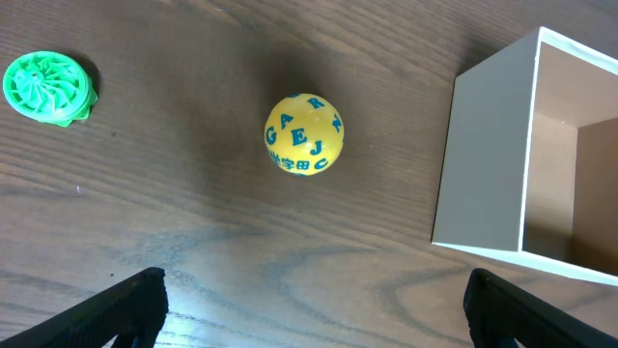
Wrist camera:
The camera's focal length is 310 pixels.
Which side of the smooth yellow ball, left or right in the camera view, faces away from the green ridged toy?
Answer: right
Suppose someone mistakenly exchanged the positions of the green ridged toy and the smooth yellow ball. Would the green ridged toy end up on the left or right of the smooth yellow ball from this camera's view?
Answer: right
